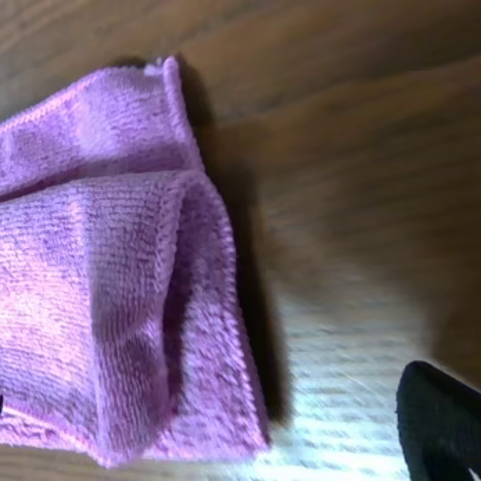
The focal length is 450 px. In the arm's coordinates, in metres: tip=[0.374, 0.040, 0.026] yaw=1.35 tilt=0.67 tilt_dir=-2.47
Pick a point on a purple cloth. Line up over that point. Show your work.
Purple cloth: pixel (38, 254)
Going straight down, the gripper lands at: (251, 359)
Gap right in the image ≈ -0.064 m
Gap up in the image ≈ 0.027 m
Image right, in the arm's axes = (cos(yaw), sin(yaw)) = (cos(1.35), sin(1.35)) = (0.219, 0.976)
Image up, in the arm's axes = (-sin(yaw), cos(yaw)) = (-0.976, 0.219)
Move = gap right × image right + gap up × image up = -0.064 × (0.219, 0.976) + 0.027 × (-0.976, 0.219) = (-0.040, -0.057) m
Target = tip + move = (0.374, 0.040) + (-0.040, -0.057) = (0.334, -0.017) m
Length of the move = √((-0.040)² + (-0.057)²) = 0.070 m
Already lined up (within 0.02 m)? 0.070 ≥ 0.02, so no
